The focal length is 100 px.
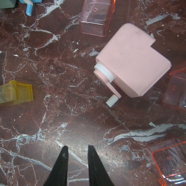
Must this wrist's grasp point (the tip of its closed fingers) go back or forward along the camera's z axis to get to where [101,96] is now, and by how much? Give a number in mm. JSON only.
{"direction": "forward", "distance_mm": 100}

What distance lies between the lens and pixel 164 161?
0.589 feet

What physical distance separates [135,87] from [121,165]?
0.127 meters

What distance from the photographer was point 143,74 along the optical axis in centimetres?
13.7

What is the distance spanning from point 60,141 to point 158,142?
0.542 feet

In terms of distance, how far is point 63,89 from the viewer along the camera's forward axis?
202mm

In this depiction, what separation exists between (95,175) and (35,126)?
0.597ft

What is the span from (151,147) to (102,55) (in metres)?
0.155

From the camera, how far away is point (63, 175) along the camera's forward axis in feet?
0.212

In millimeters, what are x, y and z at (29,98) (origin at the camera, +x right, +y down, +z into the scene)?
(-128, 10, 192)

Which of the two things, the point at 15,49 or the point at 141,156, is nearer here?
the point at 141,156

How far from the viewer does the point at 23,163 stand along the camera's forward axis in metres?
0.198

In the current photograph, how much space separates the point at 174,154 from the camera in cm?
17.9

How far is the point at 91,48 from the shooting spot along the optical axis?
0.203 metres

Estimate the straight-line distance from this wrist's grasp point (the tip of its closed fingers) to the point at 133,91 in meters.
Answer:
0.095

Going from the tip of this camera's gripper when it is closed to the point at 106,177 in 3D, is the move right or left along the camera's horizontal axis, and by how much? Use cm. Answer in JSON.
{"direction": "right", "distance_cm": 2.2}

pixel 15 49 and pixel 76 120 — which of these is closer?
pixel 76 120

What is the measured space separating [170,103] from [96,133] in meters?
0.124

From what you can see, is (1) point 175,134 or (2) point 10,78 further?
(2) point 10,78

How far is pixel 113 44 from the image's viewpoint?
14.5cm

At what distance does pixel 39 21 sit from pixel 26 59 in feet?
0.274

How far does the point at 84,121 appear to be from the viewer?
0.194 metres

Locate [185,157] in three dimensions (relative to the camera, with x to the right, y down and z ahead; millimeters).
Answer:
(133, 88, 178)

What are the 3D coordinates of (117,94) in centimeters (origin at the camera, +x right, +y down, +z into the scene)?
(3.8, 0.2, 18.0)

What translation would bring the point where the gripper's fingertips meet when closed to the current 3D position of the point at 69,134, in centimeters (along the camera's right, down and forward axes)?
(-3.1, 2.3, 9.9)
